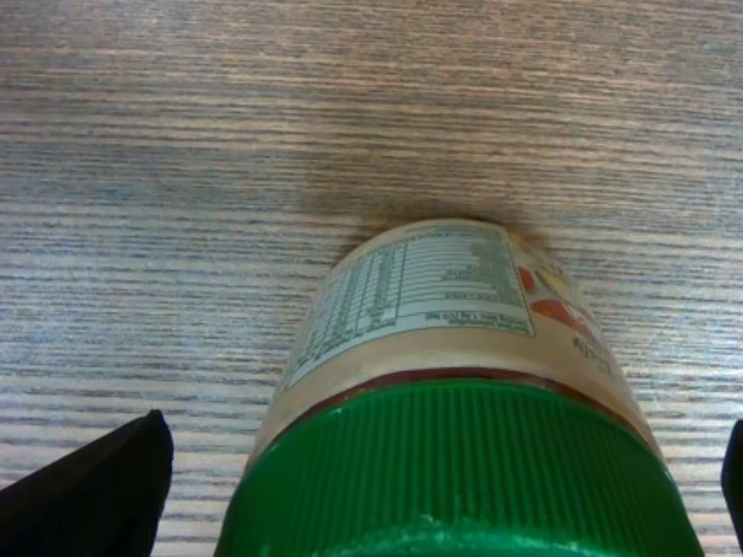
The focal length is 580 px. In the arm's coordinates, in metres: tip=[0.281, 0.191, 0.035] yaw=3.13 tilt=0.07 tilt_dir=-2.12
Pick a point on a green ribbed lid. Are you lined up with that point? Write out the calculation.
Green ribbed lid: at (461, 469)
Spot straight below the gripper: (440, 311)
Offset right in the image ~ 0.001 m
Offset up in the image ~ 0.023 m (measured in the arm's xy plane; from this camera angle, the point appears below the landing spot)
Image right, in the arm's axes = (cos(yaw), sin(yaw)) = (cos(3.13), sin(3.13)) = (-1.000, 0.012)
Image up, in the arm's axes = (-sin(yaw), cos(yaw)) = (-0.012, -1.000)
Move = offset right * image right + offset up * image up = 0.001 * (-1.000, 0.012) + 0.023 * (-0.012, -1.000) = (-0.001, -0.023) m
Target = tip + move = (0.281, 0.191) + (-0.001, -0.023) = (0.280, 0.168) m
Length of the move = sqrt((-0.001)**2 + (-0.023)**2) = 0.023 m
Lined up (within 0.02 m)? 0.023 >= 0.02, so no
